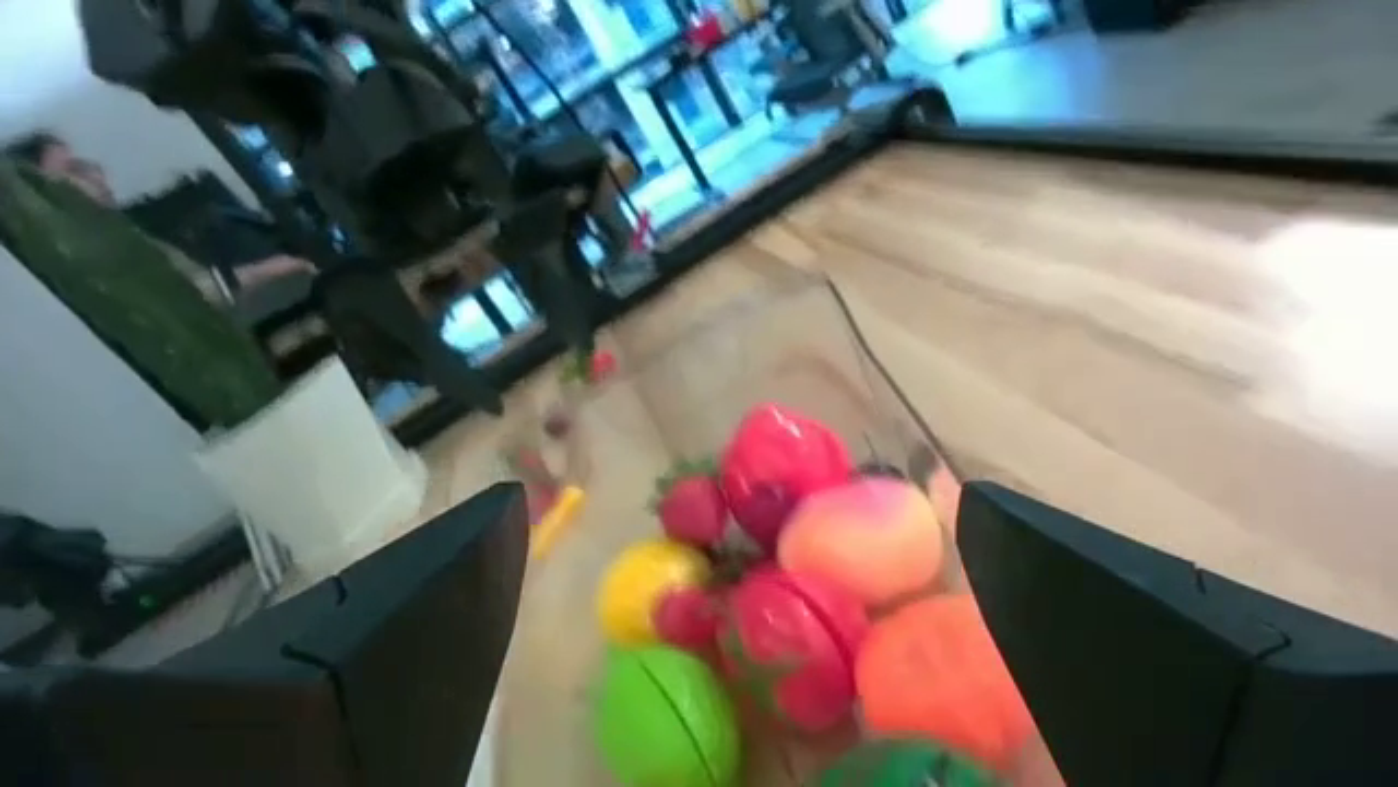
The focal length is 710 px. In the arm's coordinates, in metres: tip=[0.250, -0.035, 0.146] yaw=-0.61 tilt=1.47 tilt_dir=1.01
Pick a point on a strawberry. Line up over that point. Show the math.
Strawberry: at (691, 510)
Where the gripper would land: below the picture
Gap right in the picture ≈ -0.071 m
Gap up in the picture ≈ 0.170 m
Picture right, in the arm's axes = (cos(yaw), sin(yaw)) = (cos(-0.61), sin(-0.61)) = (0.820, -0.573)
Picture up, in the arm's axes = (-sin(yaw), cos(yaw)) = (0.573, 0.820)
Move = gap right * picture right + gap up * picture up = -0.071 * (0.820, -0.573) + 0.170 * (0.573, 0.820) = (0.039, 0.180) m
Target = tip + move = (0.250, -0.035) + (0.039, 0.180) = (0.289, 0.145) m
Length of the move = sqrt(0.039^2 + 0.180^2) = 0.184 m
Already lined up (within 0.02 m)? 0.184 >= 0.02, so no
